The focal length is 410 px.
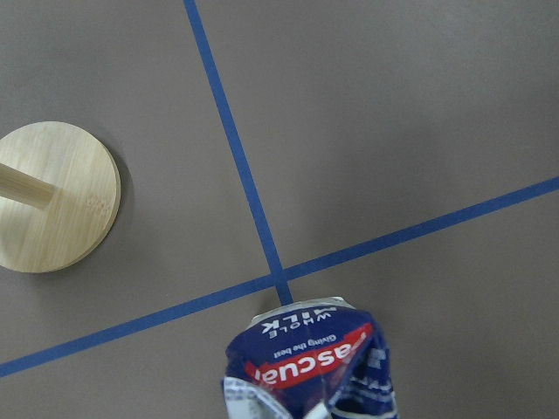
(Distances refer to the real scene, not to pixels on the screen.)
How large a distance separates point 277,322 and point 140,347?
0.177 metres

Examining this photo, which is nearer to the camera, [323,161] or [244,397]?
[244,397]

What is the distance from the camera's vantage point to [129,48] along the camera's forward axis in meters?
0.371

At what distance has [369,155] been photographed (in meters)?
0.343

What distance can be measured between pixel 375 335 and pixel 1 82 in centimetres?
40.7

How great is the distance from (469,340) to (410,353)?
1.84 inches

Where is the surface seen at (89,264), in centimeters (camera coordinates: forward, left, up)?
(33.6, 15.8, -4.4)

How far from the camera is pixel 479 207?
33.1 centimetres

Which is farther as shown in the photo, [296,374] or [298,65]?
[298,65]

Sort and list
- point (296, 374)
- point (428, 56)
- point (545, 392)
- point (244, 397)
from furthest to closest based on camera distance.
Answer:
point (428, 56), point (545, 392), point (296, 374), point (244, 397)

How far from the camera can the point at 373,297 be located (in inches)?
12.67

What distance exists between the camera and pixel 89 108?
1.187 ft

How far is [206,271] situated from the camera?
331mm

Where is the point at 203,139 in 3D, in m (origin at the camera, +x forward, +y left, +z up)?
(0.352, 0.066, 0.063)

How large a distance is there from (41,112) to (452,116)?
0.361 meters

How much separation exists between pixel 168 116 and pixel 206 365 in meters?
0.212

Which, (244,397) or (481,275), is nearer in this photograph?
(244,397)

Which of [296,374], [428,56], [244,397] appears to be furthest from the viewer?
[428,56]

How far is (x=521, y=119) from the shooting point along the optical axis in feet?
1.123

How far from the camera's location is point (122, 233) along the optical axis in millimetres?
340

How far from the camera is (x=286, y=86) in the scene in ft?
1.171

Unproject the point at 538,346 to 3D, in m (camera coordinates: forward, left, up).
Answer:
(0.310, -0.198, -0.104)

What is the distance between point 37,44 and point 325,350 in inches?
15.26
